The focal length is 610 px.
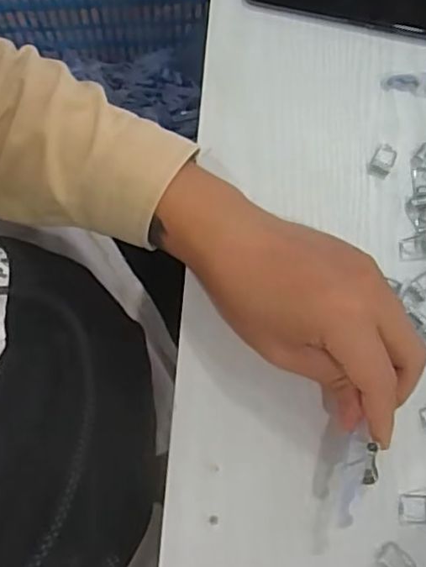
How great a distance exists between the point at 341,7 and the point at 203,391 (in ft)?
0.980

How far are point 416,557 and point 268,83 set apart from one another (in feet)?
1.021

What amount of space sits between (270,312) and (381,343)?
0.061m

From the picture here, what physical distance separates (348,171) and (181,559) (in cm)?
25.7

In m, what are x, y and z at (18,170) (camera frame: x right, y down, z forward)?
(-0.123, -0.072, 0.380)

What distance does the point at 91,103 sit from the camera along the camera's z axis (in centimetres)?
37.8

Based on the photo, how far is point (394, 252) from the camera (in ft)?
1.333

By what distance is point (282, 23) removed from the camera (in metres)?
0.445

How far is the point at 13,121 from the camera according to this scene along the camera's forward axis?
0.369 meters

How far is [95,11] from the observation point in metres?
0.972

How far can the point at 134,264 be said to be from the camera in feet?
1.695

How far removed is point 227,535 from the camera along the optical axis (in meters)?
0.368

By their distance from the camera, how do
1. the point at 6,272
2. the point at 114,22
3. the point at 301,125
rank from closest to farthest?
the point at 6,272
the point at 301,125
the point at 114,22

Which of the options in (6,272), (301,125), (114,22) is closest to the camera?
(6,272)

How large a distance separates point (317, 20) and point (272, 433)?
29.8 centimetres

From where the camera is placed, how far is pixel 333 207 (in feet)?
1.353

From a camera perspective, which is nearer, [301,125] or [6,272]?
[6,272]

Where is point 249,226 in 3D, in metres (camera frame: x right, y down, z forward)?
(0.021, -0.034, 0.354)

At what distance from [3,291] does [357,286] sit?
189 millimetres

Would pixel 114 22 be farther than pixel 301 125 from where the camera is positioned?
Yes

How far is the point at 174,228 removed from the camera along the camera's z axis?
0.357 meters

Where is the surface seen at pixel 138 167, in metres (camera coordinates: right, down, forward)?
(-0.045, -0.071, 0.364)
